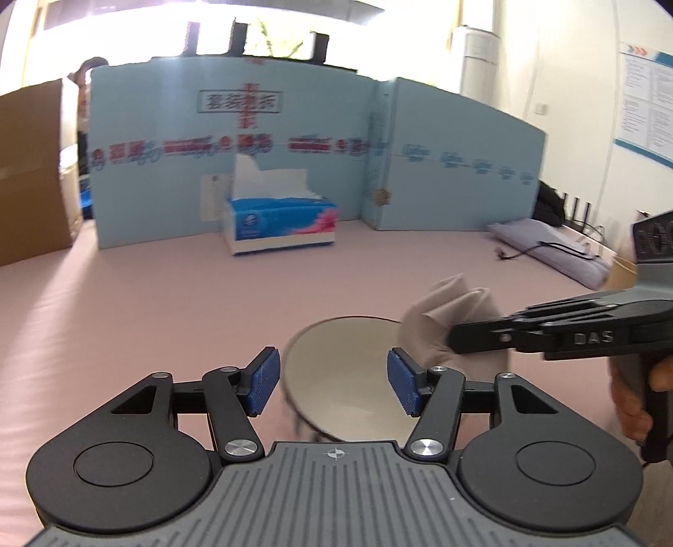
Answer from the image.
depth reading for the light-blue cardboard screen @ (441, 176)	54.9 centimetres
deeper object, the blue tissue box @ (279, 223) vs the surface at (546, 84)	The surface at (546, 84)
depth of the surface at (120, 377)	20.0 centimetres
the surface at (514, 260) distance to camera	52.6 centimetres
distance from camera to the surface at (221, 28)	39.4 centimetres
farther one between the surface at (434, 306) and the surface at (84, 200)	The surface at (84, 200)
